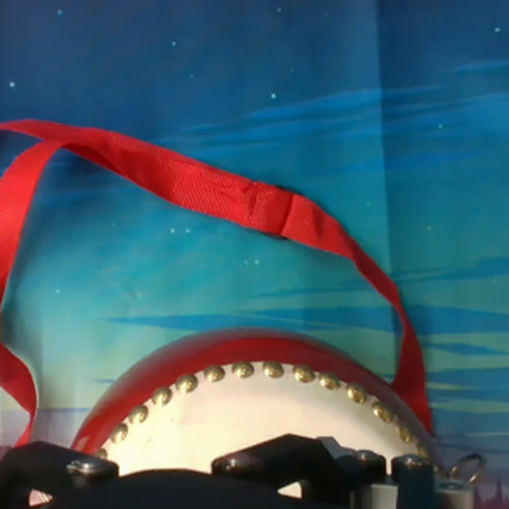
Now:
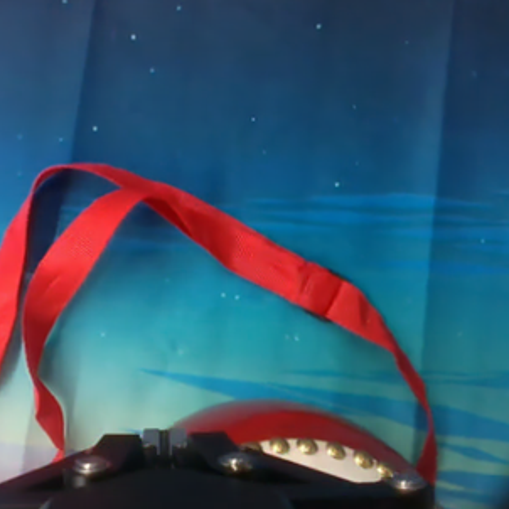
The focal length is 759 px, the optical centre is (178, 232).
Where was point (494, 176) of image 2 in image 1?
[444, 54]
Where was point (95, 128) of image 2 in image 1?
[12, 84]
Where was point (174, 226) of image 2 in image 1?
[108, 170]
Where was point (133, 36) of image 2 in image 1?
out of view
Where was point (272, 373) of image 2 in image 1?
[236, 301]
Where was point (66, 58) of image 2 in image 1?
out of view
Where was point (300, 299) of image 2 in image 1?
[252, 221]
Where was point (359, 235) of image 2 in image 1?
[306, 143]
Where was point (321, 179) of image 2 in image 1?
[255, 93]
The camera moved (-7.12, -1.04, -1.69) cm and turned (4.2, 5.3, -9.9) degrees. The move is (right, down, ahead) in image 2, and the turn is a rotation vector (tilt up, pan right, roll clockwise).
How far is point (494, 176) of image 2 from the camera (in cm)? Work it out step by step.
In image 1: (444, 54)
Lens distortion: small
Corrected for the turn = (444, 54) rotated by (-4.2, -5.3, 9.9) degrees = (386, 156)
Parallax in x = 386 - 494 = -108 px
Pixels from centre = 386 - 178 = 208 px
Depth = (focal length × move right - pixels from centre × move ahead) / parallax = (759 × (-7.12) - 208 × (-1.69)) / (-108) = (-5404.08 - (-351.52)) / (-108) = -5052.56 / (-108) = 46.8 cm
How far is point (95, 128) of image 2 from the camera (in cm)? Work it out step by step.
In image 1: (12, 84)
Lens distortion: small
Corrected for the turn = (12, 84) rotated by (-4.2, -5.3, 9.9) degrees = (-37, 105)
Parallax in x = -37 - 95 = -132 px
Pixels from centre = -37 - 178 = -215 px
Depth = (focal length × move right - pixels from centre × move ahead) / parallax = (759 × (-7.12) - (-215) × (-1.69)) / (-132) = (-5404.08 - 363.35) / (-132) = -5767.43 / (-132) = 43.7 cm
